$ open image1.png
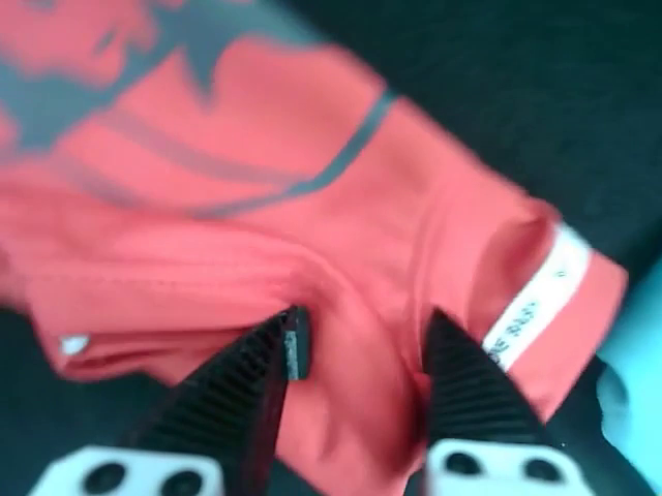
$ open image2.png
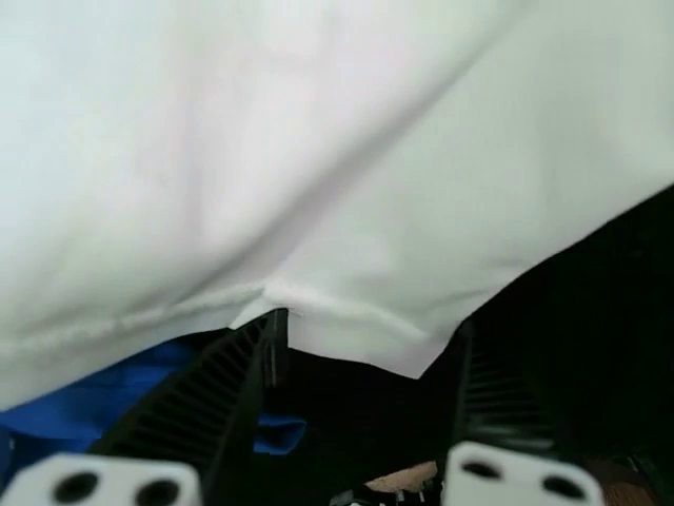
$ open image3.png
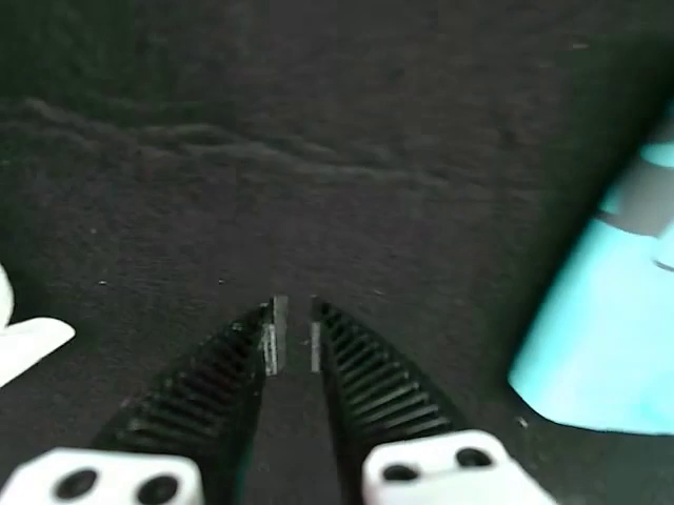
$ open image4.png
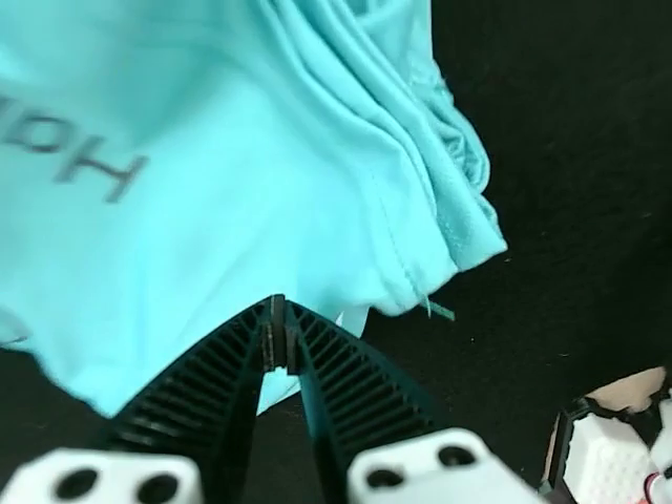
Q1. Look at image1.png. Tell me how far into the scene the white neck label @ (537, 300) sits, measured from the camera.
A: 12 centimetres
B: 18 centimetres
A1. A

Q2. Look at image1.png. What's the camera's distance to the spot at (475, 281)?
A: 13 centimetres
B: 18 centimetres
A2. A

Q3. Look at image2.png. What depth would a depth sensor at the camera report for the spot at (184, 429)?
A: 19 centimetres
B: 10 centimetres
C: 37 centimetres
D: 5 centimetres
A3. B

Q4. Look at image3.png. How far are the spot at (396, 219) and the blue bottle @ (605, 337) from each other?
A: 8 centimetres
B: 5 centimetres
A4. A

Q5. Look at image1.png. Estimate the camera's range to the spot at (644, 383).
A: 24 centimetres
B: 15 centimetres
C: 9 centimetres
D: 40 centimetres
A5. B

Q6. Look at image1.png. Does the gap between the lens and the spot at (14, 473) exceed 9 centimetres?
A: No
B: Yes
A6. B

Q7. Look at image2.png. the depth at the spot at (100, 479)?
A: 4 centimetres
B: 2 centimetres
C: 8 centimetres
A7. C

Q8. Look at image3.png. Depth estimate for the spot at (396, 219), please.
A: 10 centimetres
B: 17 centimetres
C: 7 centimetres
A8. B

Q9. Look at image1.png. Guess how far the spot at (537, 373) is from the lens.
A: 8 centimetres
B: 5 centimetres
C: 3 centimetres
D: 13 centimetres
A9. D

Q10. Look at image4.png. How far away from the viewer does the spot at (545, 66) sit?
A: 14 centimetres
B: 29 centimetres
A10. A

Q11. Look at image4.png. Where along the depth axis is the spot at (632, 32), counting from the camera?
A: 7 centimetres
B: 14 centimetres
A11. B

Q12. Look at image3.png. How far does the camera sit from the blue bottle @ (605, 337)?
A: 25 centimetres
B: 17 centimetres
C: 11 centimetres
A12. B

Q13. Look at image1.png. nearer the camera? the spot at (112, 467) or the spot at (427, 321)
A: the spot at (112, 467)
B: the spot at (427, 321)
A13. A

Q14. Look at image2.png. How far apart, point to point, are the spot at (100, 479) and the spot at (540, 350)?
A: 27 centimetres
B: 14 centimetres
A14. B

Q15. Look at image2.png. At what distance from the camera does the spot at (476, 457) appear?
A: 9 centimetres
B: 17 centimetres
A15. A

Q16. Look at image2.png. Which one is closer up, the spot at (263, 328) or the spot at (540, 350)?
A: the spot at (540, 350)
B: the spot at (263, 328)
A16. B

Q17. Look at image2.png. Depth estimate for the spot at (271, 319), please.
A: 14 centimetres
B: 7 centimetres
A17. A

